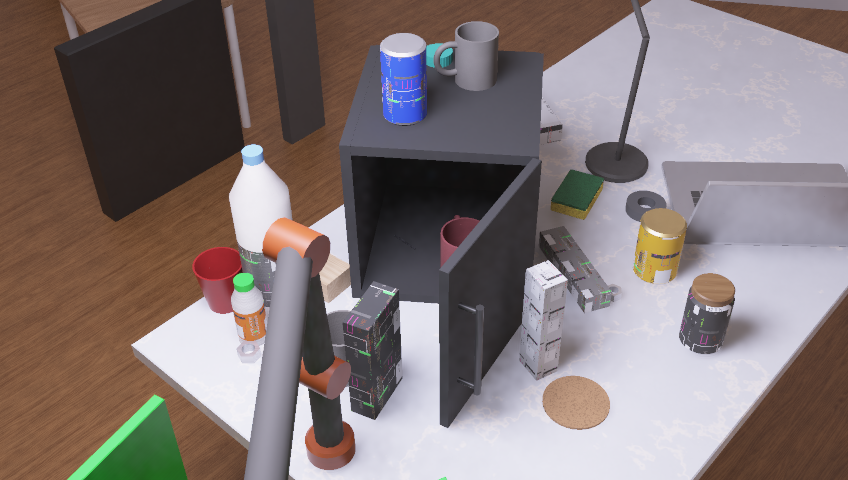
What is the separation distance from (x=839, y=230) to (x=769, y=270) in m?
0.13

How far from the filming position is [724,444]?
1378mm

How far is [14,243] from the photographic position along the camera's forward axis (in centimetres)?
270.9

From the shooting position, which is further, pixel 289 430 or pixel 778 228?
pixel 778 228

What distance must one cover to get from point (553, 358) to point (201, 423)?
1.08 meters

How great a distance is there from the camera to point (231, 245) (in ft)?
8.83

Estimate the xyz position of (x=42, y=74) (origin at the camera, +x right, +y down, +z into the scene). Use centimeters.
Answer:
(-134.9, -58.5, 340.3)

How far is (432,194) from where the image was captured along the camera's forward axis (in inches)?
69.80

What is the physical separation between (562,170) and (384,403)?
0.66m

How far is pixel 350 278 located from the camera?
5.133 feet

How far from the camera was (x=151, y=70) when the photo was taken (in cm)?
263.1

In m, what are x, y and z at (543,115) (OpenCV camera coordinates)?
(0.239, -0.249, 1.923)

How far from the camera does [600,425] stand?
4.548ft

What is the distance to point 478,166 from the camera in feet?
5.73

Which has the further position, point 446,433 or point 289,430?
point 446,433

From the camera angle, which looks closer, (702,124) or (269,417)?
(269,417)

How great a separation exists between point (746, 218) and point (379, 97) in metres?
0.64
